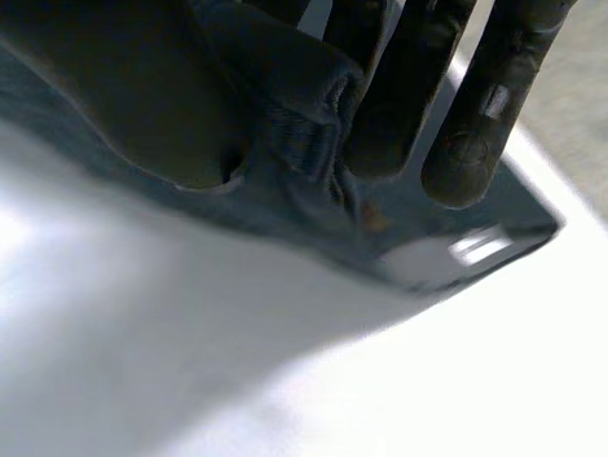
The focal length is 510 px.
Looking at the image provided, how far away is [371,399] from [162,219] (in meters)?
0.12

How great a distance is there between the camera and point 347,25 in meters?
0.14

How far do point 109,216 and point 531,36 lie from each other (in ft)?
0.52

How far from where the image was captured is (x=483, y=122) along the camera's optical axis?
0.12 meters

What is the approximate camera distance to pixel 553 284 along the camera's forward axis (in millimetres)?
392

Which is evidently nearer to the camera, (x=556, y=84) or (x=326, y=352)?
(x=326, y=352)

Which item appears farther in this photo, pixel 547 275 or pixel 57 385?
pixel 547 275

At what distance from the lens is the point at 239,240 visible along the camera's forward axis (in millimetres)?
231

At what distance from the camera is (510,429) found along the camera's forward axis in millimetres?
267

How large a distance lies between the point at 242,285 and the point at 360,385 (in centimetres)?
6.7

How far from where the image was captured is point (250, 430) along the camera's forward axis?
185 millimetres

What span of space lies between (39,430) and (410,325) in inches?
6.95

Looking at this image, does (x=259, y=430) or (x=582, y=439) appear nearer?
(x=259, y=430)

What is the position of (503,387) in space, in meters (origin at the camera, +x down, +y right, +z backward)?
(0.086, 0.108, -0.283)

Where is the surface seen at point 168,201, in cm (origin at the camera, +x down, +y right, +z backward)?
(-1.2, -5.8, -21.7)

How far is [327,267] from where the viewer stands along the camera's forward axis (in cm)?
25.4

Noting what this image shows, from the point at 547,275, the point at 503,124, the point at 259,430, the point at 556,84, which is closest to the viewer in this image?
the point at 503,124

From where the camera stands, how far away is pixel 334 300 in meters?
0.24

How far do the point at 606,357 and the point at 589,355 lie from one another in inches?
0.97

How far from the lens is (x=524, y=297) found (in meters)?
0.35

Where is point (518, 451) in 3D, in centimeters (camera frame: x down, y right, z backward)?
(11.1, 10.7, -26.2)

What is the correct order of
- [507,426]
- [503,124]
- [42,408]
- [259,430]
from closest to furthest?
[503,124] < [42,408] < [259,430] < [507,426]

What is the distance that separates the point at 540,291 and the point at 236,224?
0.818 feet
